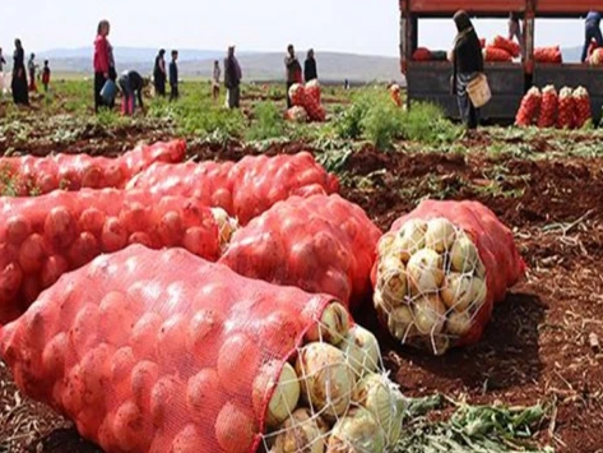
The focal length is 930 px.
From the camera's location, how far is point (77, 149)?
33.7 feet

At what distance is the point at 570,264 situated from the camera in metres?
5.05

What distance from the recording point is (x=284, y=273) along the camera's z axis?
11.8 ft

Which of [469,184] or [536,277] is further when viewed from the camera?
[469,184]

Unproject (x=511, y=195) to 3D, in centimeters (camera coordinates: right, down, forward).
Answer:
(154, -22, 676)

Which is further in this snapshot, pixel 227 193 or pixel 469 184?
pixel 469 184

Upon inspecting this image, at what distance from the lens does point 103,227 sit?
3967mm

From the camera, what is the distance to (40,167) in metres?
5.41

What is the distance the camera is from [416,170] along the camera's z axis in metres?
7.52

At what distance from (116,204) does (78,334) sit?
1.26m

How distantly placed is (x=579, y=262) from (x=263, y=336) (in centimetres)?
310

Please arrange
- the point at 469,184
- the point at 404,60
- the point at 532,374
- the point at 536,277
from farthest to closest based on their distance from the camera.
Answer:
the point at 404,60 > the point at 469,184 > the point at 536,277 > the point at 532,374

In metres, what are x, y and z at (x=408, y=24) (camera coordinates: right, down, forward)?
(2.06, -3.88, 17.85)

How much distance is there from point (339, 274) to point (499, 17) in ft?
50.4

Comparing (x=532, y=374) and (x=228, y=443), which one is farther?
(x=532, y=374)

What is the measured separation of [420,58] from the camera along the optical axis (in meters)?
17.6

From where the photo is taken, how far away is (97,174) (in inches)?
212

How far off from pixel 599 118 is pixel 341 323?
14.8 meters

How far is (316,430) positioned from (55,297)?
3.54ft

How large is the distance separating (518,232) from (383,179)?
1839mm

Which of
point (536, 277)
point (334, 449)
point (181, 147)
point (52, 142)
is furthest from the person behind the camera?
point (52, 142)

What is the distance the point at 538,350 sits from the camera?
147 inches

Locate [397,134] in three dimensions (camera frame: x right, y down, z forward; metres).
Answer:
(1.07, -1.02, 10.34)
